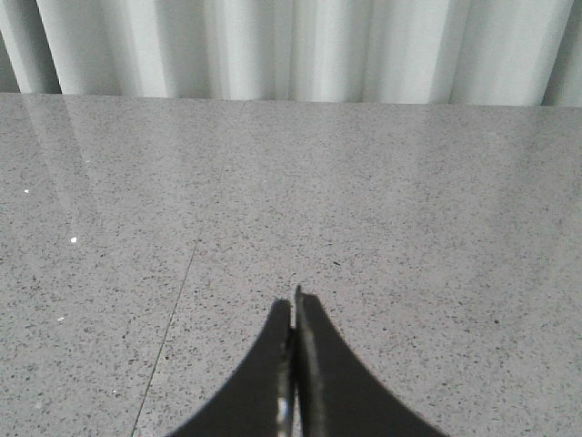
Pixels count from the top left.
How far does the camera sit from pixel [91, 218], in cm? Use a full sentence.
The range from the camera to pixel [91, 218] is 42.5 cm.
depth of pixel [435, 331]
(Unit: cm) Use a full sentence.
Judging by eye, pixel [435, 331] is 32.0 cm from the camera.
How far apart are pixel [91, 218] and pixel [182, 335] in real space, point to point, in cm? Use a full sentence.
As the crow flies, pixel [91, 218] to pixel [182, 335] is 17.5 cm.
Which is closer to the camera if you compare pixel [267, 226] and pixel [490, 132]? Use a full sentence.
Between pixel [490, 132] and pixel [267, 226], the nearer to the camera turns out to be pixel [267, 226].
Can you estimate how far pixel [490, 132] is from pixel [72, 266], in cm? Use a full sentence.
The Euclidean distance from pixel [72, 266] to pixel [490, 132] measures 51.3 cm.
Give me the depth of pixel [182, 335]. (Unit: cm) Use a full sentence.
Pixel [182, 335] lies at roughly 31.5 cm from the camera.
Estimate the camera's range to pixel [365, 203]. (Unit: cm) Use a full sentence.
Relative to the camera, pixel [365, 203] sits at a depth of 45.1 cm.
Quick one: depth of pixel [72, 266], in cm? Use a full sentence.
The camera depth at pixel [72, 266] is 37.2 cm.
